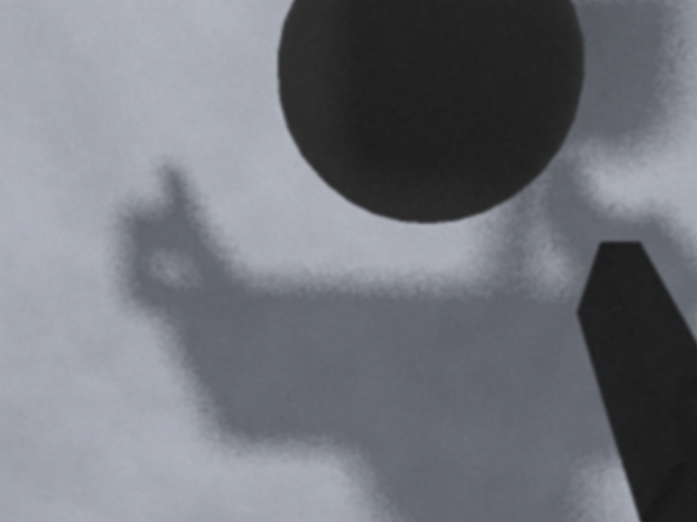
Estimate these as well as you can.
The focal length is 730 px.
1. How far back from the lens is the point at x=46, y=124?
~0.218m
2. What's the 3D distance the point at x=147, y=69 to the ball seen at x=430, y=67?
~0.106m
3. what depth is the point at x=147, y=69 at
~0.204m
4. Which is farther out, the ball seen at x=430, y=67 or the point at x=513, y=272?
the point at x=513, y=272
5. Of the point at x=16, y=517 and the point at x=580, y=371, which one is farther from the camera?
the point at x=16, y=517
